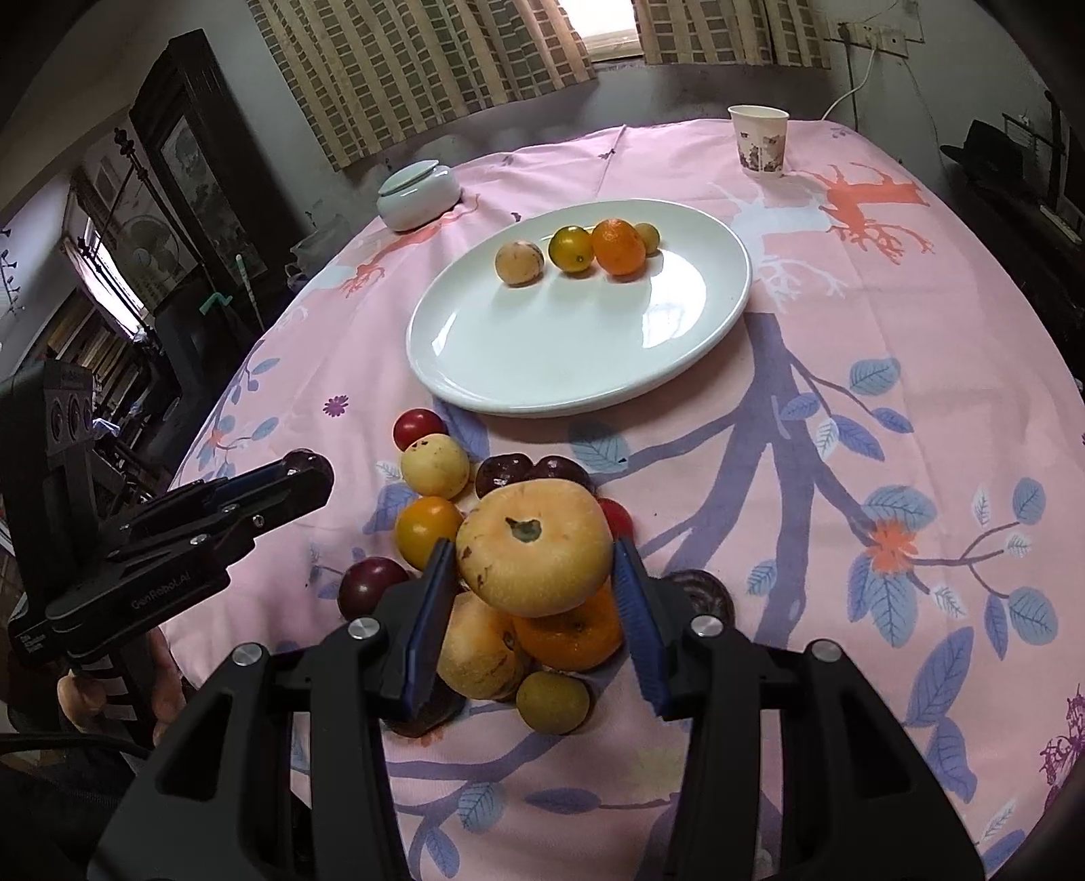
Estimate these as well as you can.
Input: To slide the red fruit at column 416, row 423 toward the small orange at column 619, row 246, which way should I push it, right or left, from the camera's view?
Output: right
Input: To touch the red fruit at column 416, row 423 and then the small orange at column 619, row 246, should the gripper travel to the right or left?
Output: right
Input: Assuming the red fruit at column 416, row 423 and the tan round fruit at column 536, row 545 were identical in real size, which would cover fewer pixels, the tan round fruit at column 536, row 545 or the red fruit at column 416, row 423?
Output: the red fruit
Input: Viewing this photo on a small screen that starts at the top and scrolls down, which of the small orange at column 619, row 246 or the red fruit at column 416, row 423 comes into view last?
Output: the red fruit
